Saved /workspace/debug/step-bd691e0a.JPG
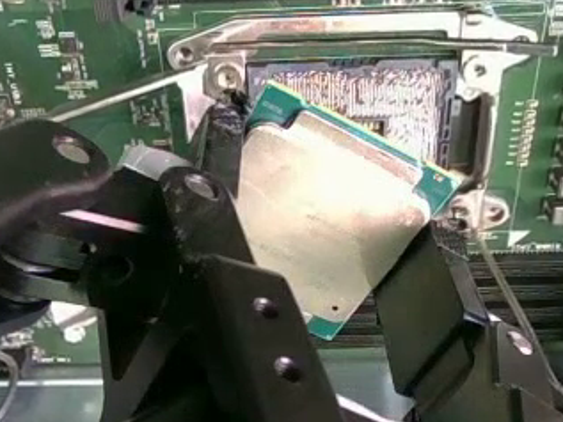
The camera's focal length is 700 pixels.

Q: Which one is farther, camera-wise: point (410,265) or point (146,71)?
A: Looks like point (146,71).
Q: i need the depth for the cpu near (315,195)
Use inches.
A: The depth is 5.7 in.
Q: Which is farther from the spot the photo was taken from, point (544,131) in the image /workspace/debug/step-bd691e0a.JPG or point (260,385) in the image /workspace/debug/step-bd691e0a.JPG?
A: The more distant is point (544,131) in the image /workspace/debug/step-bd691e0a.JPG.
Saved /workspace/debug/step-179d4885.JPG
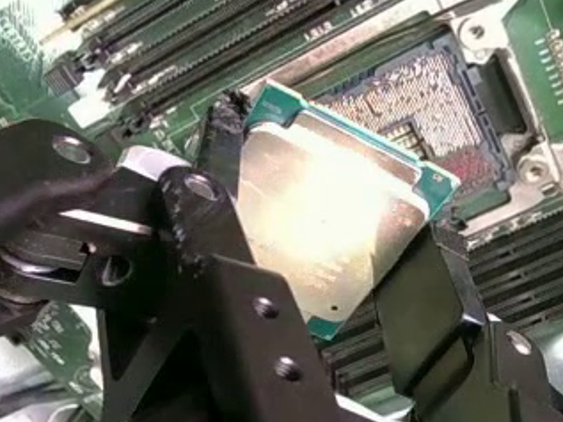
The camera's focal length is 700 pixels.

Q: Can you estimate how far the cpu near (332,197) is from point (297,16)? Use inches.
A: About 2.5 in.
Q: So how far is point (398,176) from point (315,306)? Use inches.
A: I get 1.3 in.
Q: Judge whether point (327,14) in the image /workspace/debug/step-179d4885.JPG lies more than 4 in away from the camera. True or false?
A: true
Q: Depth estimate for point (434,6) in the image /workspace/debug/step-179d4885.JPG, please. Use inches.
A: It's about 7.2 in away.
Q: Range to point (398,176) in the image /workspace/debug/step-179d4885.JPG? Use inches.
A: Around 5.7 in.
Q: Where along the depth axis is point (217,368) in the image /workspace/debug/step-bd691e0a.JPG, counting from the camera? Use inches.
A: The depth is 3.2 in.
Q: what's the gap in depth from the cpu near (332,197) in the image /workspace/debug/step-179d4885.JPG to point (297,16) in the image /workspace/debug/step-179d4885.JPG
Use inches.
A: Looks like 1.7 in.
